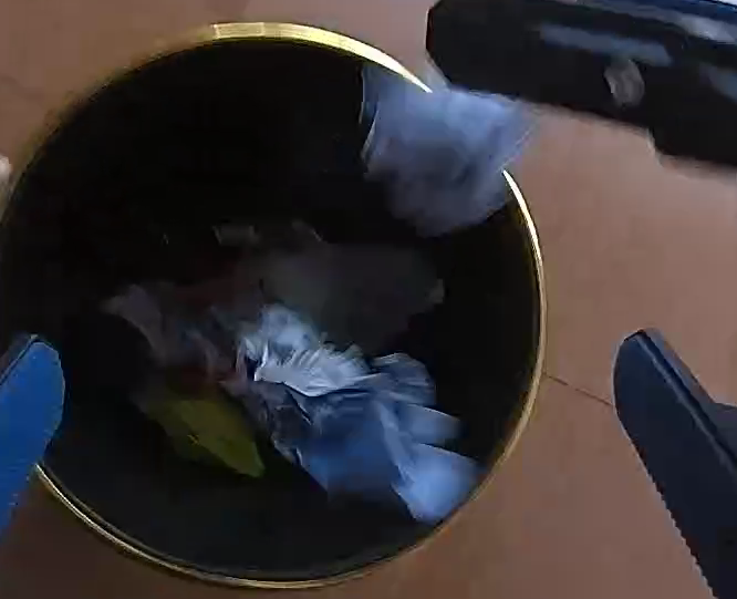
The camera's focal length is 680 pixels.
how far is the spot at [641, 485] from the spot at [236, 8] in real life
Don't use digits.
Twenty-five inches
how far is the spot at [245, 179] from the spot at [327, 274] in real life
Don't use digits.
Three inches
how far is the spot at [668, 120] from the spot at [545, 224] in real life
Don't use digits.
Twenty-two inches
